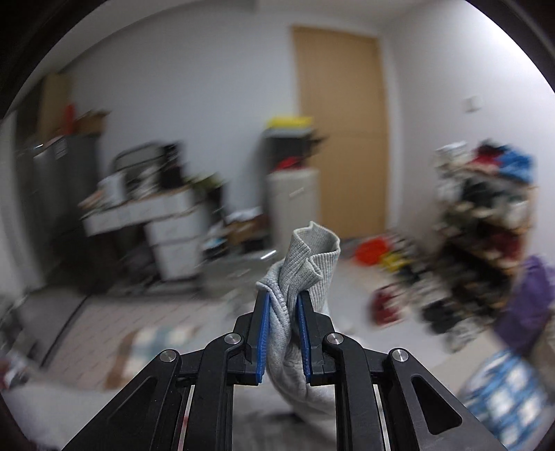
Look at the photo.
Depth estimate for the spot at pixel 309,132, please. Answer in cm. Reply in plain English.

The distance between the lens and the spot at pixel 309,132 is 121.4 cm.

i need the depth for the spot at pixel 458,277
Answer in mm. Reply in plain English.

Relative to the camera, the spot at pixel 458,277 sits at a depth of 918 mm.

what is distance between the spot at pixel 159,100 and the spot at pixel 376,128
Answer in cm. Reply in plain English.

The distance of the spot at pixel 159,100 from the spot at pixel 376,128 is about 183.6 cm.

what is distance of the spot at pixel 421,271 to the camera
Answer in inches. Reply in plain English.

The range from the camera to the spot at pixel 421,271 is 47.1 in.

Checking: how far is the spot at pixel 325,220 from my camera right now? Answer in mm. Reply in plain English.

From the lens, the spot at pixel 325,220 is about 1851 mm away.

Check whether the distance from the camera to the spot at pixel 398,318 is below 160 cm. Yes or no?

yes

